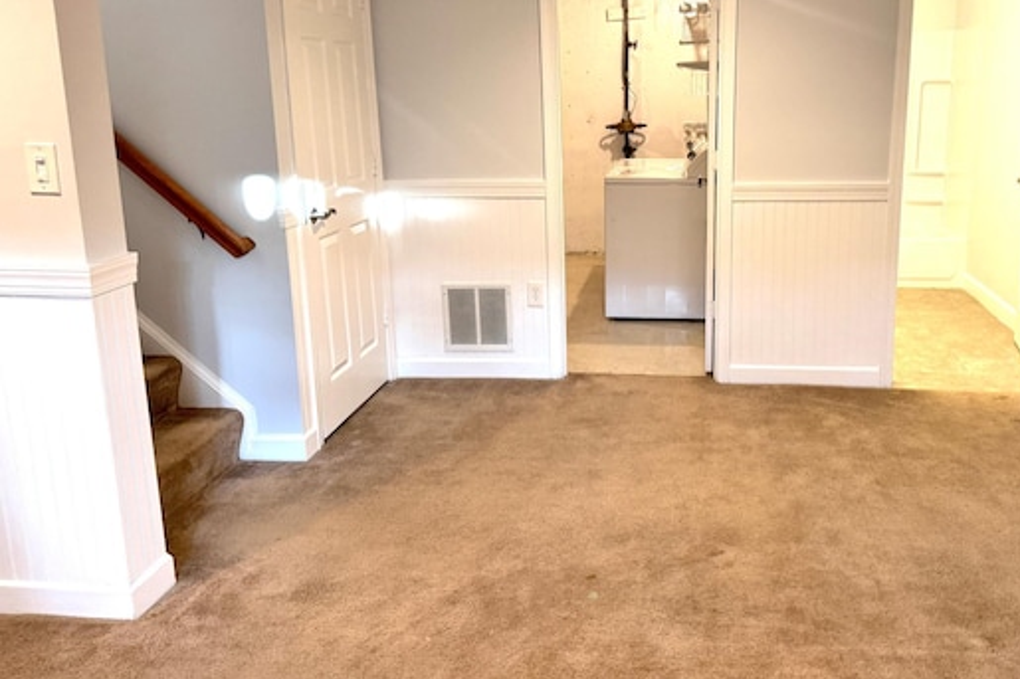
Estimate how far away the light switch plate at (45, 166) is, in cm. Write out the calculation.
Edges: (40, 142), (45, 196)
Physical size ≈ 12.6 cm
Size in pixels = √((45 - 40)² + (196 - 142)²) = 54 px
Focal length ≈ 850 px
Depth = focal length × physical size / size in pixels = 850 × 12.6 / 54 = 198.3 cm
